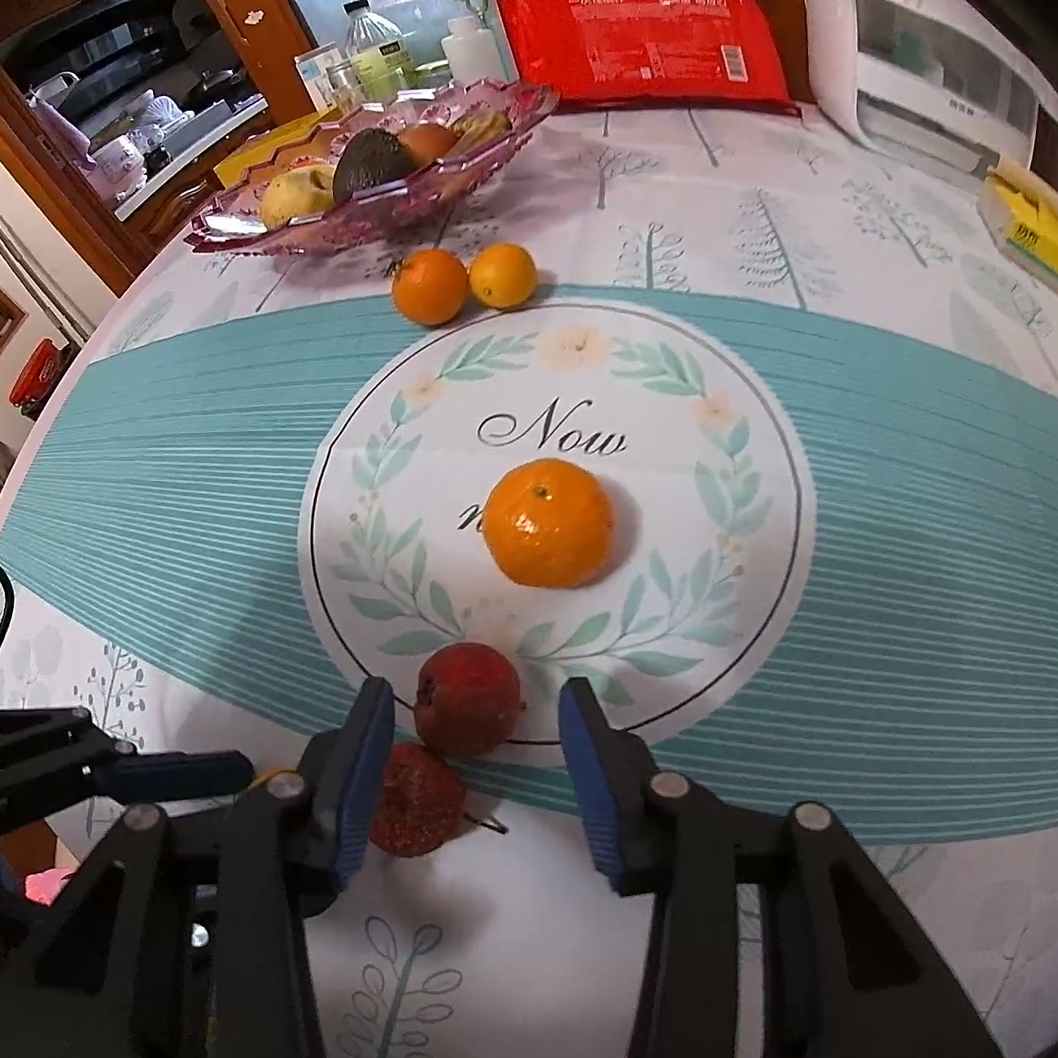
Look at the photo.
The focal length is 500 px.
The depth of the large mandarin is 138 millimeters.
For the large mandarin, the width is 41 millimeters.
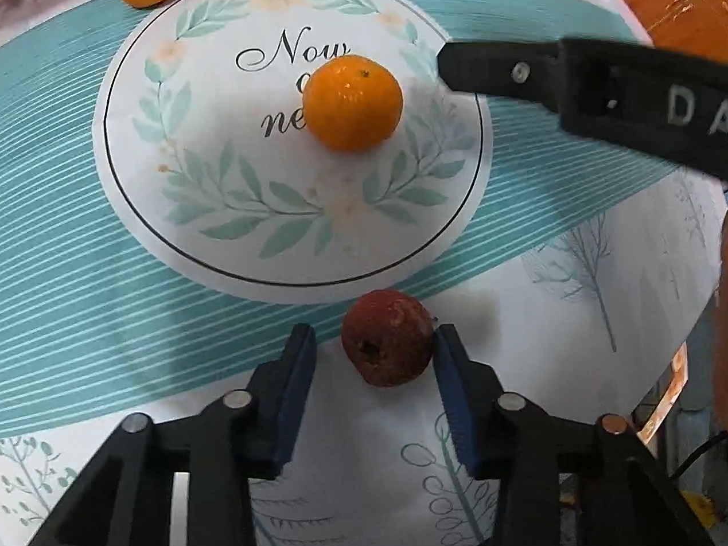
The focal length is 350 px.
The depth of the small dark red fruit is 109 millimeters.
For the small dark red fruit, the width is 31 millimeters.
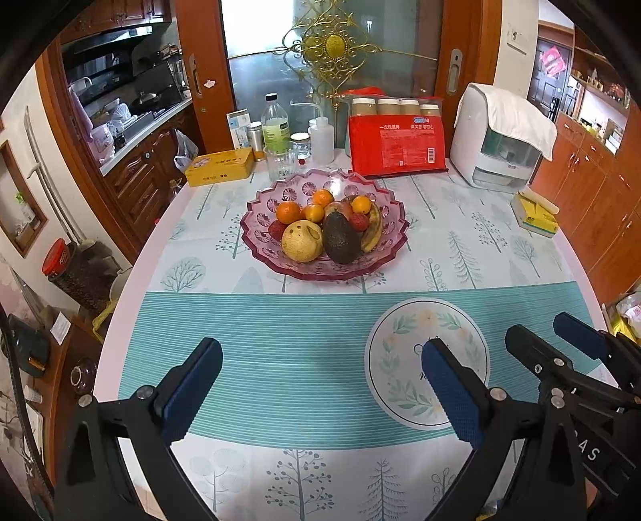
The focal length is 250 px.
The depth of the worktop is 434 millimeters.
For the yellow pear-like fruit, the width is 66 millimeters.
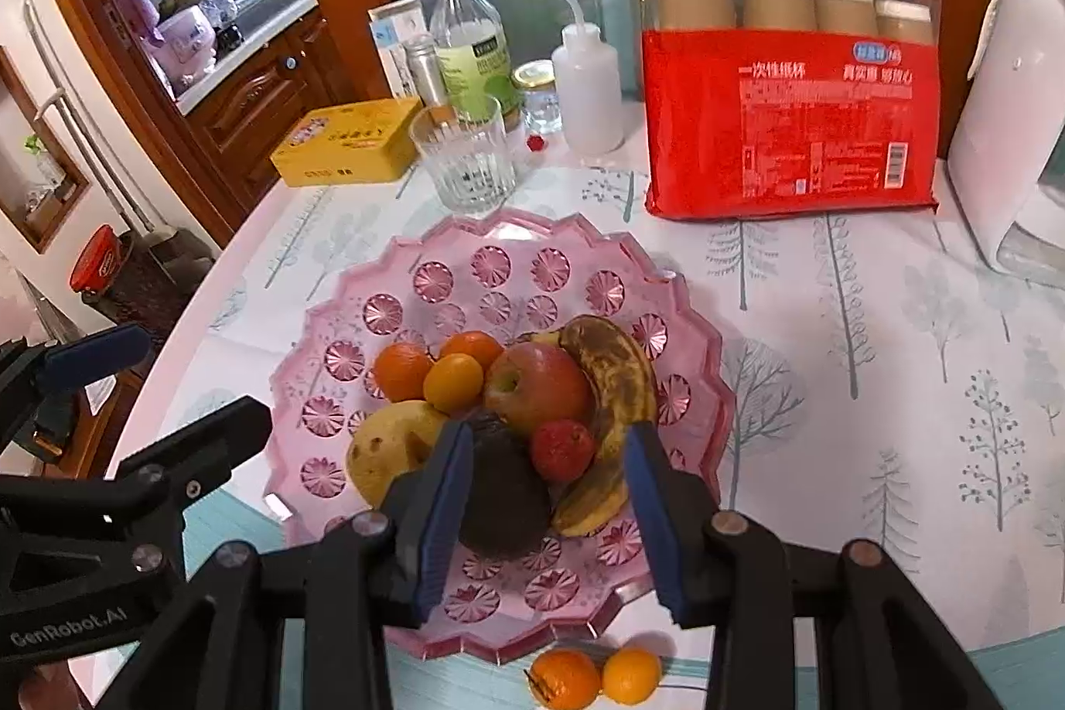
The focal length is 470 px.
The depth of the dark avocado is 217 millimeters.
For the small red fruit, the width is 32 millimeters.
